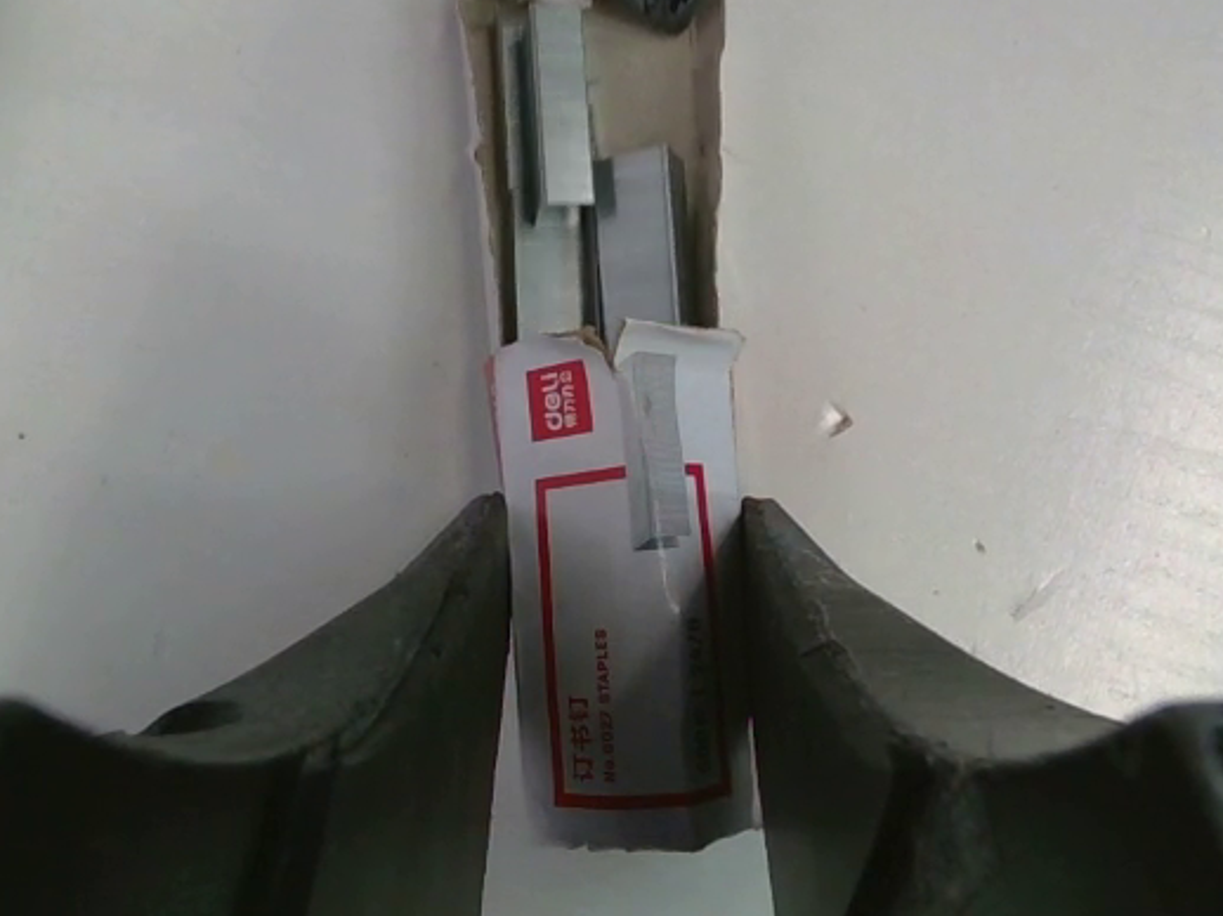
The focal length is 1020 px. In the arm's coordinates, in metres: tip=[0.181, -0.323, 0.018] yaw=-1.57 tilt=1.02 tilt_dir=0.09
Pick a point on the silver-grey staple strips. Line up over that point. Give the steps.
Silver-grey staple strips: at (652, 241)
Spot straight below the gripper: (626, 523)
Gap right in the image ≈ 0.004 m
Gap up in the image ≈ 0.043 m
Image right, in the arm's axes = (cos(yaw), sin(yaw)) = (cos(-1.57), sin(-1.57)) = (0.001, -1.000)
Image up, in the arm's axes = (-sin(yaw), cos(yaw)) = (1.000, 0.001)
Move = gap right × image right + gap up × image up = 0.004 × (0.001, -1.000) + 0.043 × (1.000, 0.001) = (0.043, -0.004) m
Target = tip + move = (0.181, -0.323) + (0.043, -0.004) = (0.224, -0.327) m
Length of the move = √(0.043² + (-0.004)²) = 0.043 m
Lined up to begin with (within 0.02 m)? 0.043 ≥ 0.02, so no
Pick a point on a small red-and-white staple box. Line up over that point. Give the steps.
Small red-and-white staple box: at (617, 645)
Spot straight below the gripper: (626, 523)
Gap right in the image ≈ 0.002 m
Gap up in the image ≈ -0.016 m
Image right, in the arm's axes = (cos(yaw), sin(yaw)) = (cos(-1.57), sin(-1.57)) = (0.001, -1.000)
Image up, in the arm's axes = (-sin(yaw), cos(yaw)) = (1.000, 0.001)
Move = gap right × image right + gap up × image up = 0.002 × (0.001, -1.000) + (-0.016) × (1.000, 0.001) = (-0.016, -0.002) m
Target = tip + move = (0.181, -0.323) + (-0.016, -0.002) = (0.165, -0.325) m
Length of the move = √((-0.016)² + (-0.002)²) = 0.016 m
Lined up to begin with (within 0.02 m)? 0.016 < 0.02, so yes
